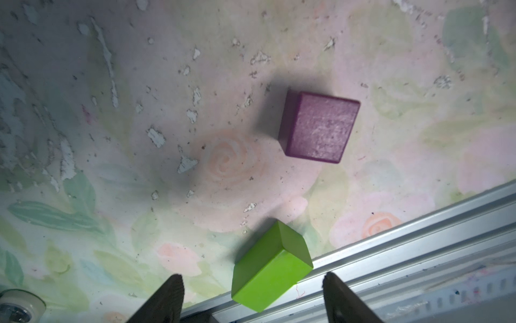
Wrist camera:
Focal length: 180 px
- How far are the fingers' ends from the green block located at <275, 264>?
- 1 inch
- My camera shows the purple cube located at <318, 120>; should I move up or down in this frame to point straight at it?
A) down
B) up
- B)
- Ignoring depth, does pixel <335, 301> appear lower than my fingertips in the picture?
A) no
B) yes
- B)
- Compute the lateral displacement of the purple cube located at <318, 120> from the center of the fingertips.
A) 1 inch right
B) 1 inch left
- A)
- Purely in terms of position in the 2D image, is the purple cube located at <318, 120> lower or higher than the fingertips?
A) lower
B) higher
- B)
